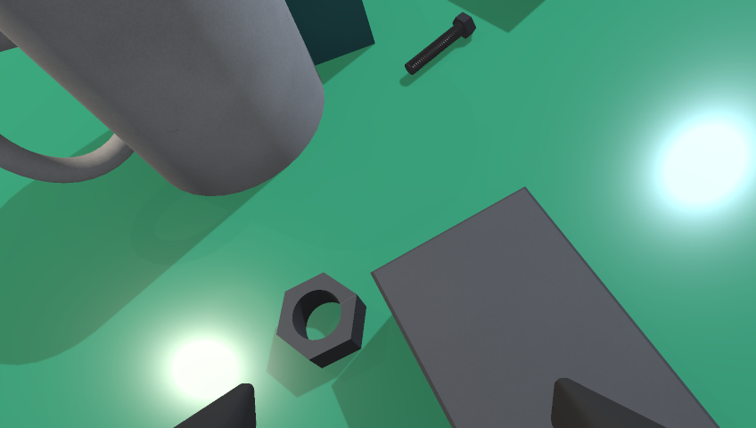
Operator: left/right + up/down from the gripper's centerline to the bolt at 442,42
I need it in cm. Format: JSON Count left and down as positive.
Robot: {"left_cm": -2.8, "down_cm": -8.1}
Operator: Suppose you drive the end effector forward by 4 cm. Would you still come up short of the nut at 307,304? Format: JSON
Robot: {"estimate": true}
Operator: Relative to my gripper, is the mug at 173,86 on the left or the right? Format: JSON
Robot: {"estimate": "left"}
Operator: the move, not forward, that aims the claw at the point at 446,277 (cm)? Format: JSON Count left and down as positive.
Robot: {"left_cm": -1.4, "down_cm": -1.2}
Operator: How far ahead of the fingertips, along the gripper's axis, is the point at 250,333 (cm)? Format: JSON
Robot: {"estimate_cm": 8.0}
